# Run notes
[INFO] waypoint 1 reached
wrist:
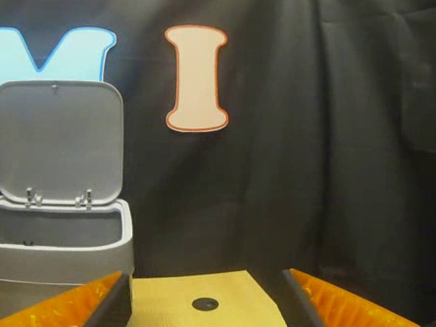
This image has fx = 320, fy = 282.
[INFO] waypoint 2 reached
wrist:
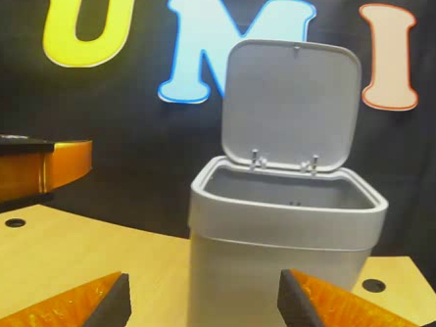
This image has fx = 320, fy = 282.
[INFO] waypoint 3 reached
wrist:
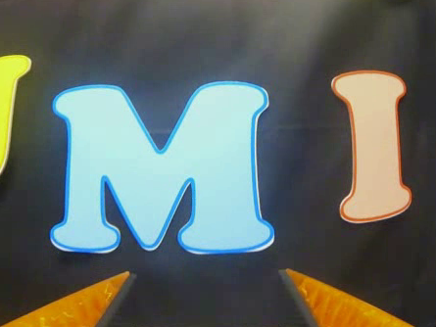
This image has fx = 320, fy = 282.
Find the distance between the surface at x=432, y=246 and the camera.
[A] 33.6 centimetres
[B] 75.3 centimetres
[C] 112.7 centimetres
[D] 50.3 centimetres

D

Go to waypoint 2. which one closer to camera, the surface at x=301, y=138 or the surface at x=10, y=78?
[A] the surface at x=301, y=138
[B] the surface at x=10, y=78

A

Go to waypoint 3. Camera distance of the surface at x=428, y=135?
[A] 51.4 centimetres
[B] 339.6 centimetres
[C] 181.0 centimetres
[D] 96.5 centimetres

A

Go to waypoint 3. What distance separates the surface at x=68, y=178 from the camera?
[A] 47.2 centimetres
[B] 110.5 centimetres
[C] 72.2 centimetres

A

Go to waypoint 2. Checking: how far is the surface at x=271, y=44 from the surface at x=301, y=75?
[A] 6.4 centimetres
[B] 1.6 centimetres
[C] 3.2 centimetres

A

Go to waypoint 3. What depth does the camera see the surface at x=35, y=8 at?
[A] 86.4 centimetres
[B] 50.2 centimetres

B

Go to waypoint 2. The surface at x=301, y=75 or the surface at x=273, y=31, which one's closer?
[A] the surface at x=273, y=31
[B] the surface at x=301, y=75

B

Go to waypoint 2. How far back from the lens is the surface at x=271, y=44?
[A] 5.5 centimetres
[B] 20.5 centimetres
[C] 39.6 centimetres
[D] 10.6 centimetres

C

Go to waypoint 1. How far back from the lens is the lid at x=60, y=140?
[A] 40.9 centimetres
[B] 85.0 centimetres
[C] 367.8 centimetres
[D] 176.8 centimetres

A

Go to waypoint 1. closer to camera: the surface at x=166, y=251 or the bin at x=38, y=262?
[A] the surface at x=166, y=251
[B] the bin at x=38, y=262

B

